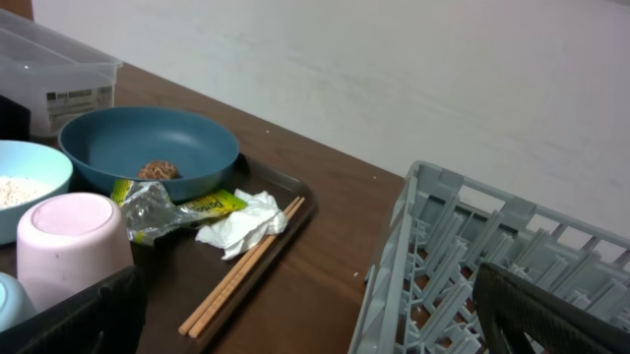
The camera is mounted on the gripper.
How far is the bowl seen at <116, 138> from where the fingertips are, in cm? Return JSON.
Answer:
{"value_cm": 43.6}
